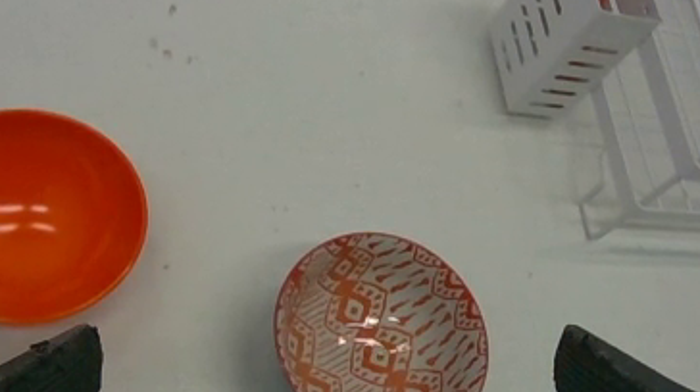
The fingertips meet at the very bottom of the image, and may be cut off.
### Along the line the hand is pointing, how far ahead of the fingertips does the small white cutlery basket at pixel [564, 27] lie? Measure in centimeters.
35.2 cm

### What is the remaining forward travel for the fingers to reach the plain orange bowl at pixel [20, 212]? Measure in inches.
7.4 in

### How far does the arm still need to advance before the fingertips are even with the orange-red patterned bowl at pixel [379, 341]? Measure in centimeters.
17.0 cm

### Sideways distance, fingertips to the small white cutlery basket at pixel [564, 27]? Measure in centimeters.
14.4 cm to the right

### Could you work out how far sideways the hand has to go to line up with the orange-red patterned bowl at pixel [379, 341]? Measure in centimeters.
2.1 cm to the right

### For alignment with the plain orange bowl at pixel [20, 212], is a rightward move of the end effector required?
no

